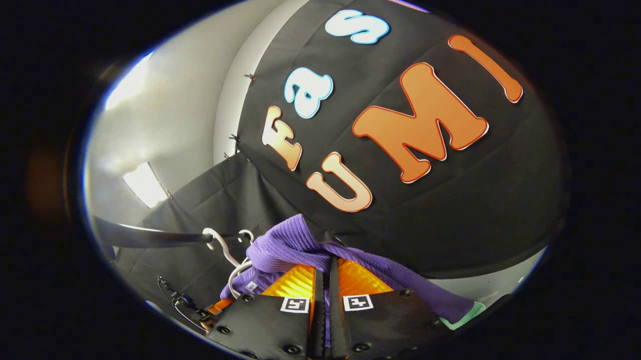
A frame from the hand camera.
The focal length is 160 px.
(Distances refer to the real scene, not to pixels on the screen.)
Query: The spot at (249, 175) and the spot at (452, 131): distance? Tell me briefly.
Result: My estimate is 126.9 centimeters.
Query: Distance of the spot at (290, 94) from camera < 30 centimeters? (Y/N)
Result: N
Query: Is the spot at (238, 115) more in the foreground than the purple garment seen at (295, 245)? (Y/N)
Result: N
